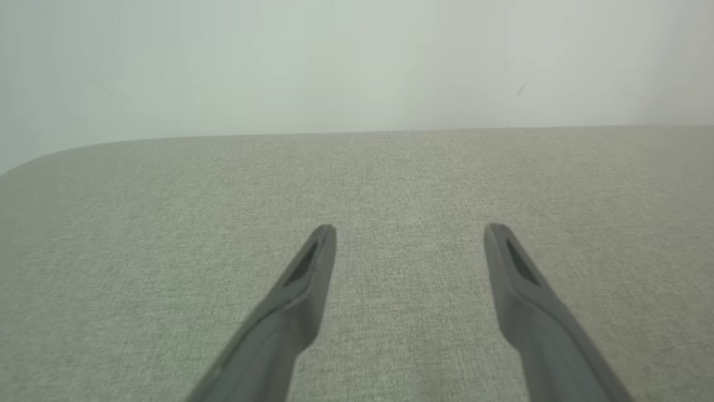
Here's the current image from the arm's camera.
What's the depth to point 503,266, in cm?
8.8 centimeters
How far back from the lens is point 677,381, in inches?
5.8 inches
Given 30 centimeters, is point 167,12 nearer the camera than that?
No
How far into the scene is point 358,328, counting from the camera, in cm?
18.5 centimeters
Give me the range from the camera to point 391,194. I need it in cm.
28.1 centimeters
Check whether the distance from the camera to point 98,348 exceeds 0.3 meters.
No
